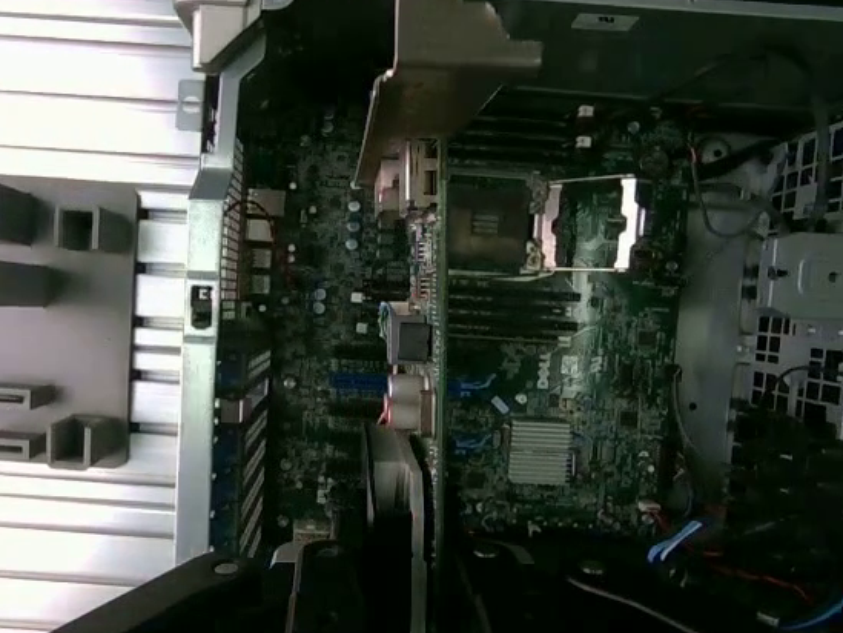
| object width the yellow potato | No yellow potato in this image. |
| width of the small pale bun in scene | No small pale bun visible. |
| motherboard (x, y) | (317, 294) |
